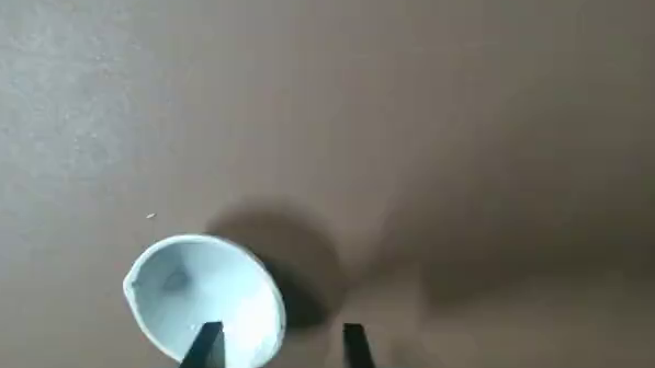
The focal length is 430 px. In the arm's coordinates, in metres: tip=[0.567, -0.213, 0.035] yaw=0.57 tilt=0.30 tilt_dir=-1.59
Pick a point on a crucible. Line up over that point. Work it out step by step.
Crucible: at (205, 300)
Spot straight below the gripper: (290, 327)
Error right in the image: about -0.041 m
Error up in the image: about -0.002 m
Image right, in the arm's axes = (cos(yaw), sin(yaw)) = (cos(0.57), sin(0.57)) = (0.842, 0.540)
Image up, in the arm's axes = (-sin(yaw), cos(yaw)) = (-0.540, 0.842)
Move = error right * image right + error up * image up = -0.041 * (0.842, 0.540) + (-0.002) * (-0.540, 0.842) = (-0.033, -0.024) m
New position = tip + move = (0.567, -0.213) + (-0.033, -0.024) = (0.534, -0.237) m
Length of the move = sqrt((-0.033)^2 + (-0.024)^2) = 0.041 m
Lined up before the move (within 0.02 m)? 0.041 >= 0.02, so no
